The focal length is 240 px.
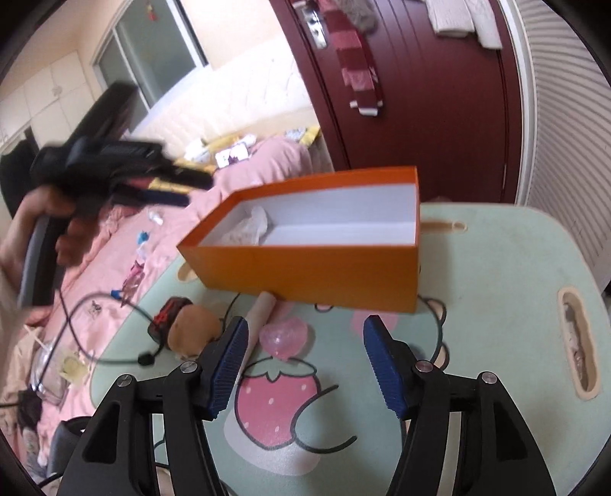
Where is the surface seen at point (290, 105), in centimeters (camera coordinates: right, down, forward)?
(-5.9, -62.5, 80.9)

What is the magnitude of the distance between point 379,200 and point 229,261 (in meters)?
0.167

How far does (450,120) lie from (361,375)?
0.867 metres

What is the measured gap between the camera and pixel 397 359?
0.079 m

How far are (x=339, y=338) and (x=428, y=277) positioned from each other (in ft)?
0.310

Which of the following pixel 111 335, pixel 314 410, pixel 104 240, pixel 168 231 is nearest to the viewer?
pixel 314 410

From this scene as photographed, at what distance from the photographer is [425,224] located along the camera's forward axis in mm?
240

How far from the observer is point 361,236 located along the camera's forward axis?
0.834 feet

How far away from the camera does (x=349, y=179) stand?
24.0 cm

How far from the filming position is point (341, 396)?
135mm

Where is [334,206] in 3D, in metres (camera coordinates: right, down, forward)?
(0.034, -0.062, 0.270)

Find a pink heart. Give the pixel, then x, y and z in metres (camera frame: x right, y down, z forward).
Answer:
(285, 336), at (-0.016, 0.059, 0.173)

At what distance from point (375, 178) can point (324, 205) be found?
0.072 metres

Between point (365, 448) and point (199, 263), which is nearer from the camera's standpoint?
point (365, 448)

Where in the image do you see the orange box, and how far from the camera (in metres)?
(313,267), 0.168 metres

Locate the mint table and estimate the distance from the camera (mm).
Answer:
[497, 267], 162 mm

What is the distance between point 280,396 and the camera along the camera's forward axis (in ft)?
0.481

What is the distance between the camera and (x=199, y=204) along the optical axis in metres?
0.684

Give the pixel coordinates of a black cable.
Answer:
(146, 359)

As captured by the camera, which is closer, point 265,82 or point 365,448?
point 365,448

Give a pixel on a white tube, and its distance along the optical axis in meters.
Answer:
[260,317], 0.195 meters

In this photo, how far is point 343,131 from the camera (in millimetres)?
824
